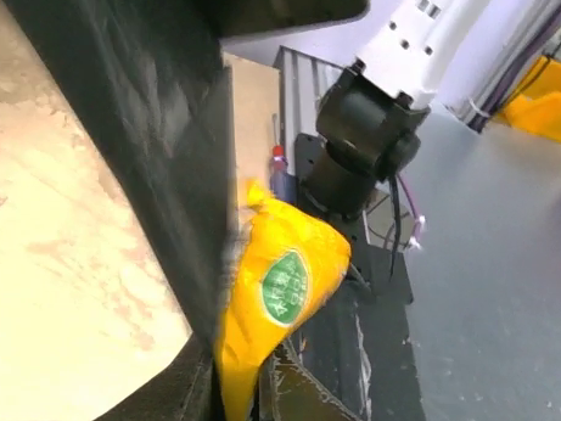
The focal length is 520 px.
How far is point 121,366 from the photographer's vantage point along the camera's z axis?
0.35 metres

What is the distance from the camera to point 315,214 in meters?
0.51

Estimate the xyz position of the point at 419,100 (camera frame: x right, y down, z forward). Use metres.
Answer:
(0.107, -0.084, 0.411)

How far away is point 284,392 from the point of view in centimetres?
8.9

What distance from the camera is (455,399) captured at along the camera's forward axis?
420mm

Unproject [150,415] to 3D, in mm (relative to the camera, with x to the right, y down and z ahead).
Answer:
(-20, 32, 78)

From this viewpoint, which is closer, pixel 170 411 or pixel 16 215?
pixel 170 411

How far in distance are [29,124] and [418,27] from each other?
0.34 m

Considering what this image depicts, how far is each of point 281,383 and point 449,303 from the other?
1.447ft

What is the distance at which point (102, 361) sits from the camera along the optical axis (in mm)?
346

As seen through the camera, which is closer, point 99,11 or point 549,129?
point 99,11

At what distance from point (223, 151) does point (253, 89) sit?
1.805ft

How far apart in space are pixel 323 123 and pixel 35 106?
0.27 m

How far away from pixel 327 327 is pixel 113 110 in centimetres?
36.9

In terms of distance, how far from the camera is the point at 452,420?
405 millimetres

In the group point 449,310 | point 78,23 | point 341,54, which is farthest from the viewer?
point 341,54

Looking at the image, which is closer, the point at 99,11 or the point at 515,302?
the point at 99,11

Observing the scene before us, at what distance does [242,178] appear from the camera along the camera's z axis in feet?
1.75

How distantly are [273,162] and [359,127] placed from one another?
0.14 metres

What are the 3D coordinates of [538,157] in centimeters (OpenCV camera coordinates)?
(38.6, -7.8, 79.3)

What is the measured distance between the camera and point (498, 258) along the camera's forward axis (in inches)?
22.77

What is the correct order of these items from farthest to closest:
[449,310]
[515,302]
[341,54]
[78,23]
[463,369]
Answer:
[341,54], [515,302], [449,310], [463,369], [78,23]

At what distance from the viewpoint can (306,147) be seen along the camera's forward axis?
1.915ft
